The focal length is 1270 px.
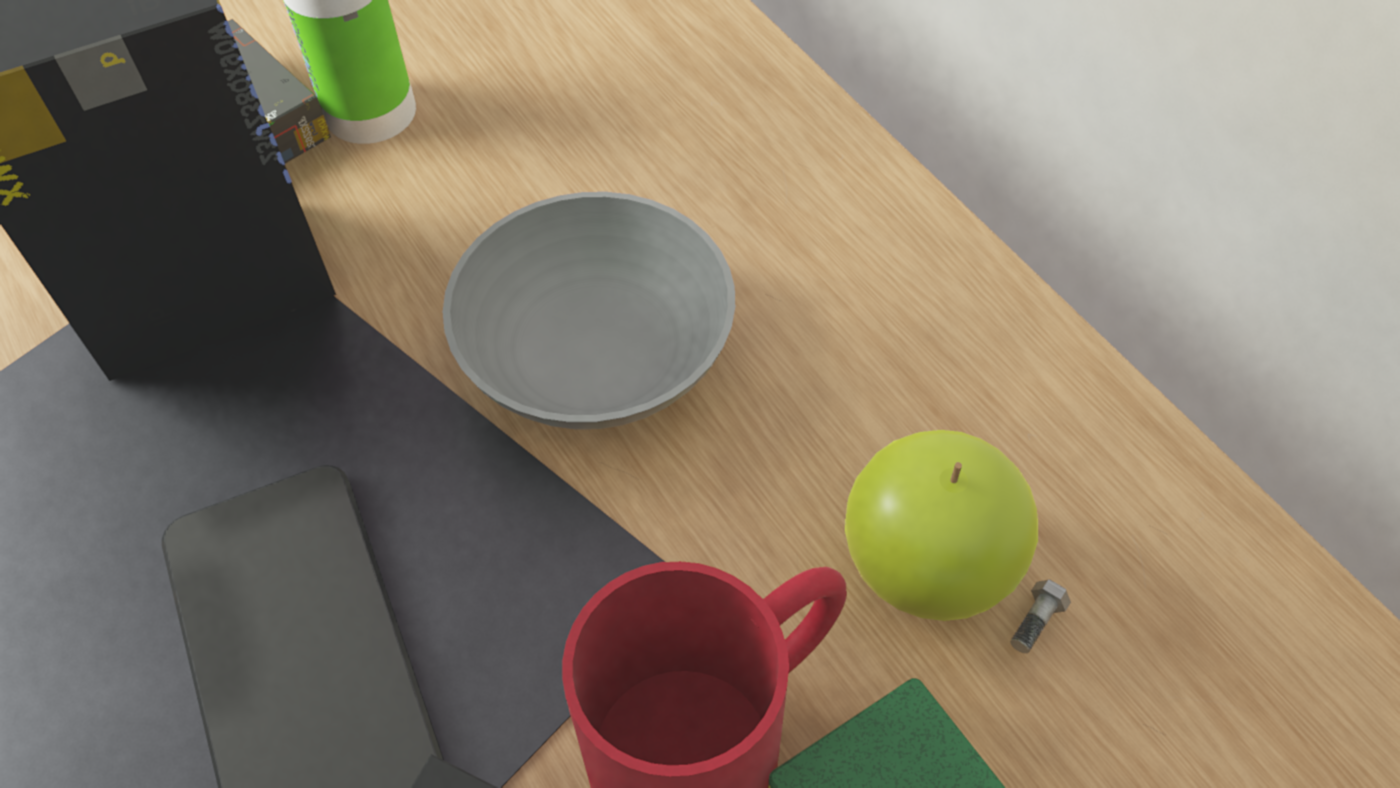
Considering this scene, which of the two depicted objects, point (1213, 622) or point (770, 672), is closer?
point (770, 672)

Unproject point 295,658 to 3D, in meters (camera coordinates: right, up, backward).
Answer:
(-0.146, -0.096, -0.459)

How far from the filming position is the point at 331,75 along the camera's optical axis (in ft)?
1.91

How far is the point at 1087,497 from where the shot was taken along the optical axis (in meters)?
0.50

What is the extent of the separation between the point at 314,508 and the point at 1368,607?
1.321 feet

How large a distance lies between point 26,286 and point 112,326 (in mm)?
86

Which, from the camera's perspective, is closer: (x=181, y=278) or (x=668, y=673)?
(x=668, y=673)

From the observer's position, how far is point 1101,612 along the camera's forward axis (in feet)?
1.56

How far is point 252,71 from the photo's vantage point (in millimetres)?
608

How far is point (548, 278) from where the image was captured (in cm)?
55.8

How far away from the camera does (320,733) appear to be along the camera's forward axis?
0.44 meters

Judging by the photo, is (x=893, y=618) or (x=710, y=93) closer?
(x=893, y=618)

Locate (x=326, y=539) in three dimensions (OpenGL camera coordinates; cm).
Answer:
(-14.3, -5.6, -48.6)

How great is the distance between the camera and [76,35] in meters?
0.42

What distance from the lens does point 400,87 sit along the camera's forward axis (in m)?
0.61

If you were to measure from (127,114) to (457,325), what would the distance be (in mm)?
144

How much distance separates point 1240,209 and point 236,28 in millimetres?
495
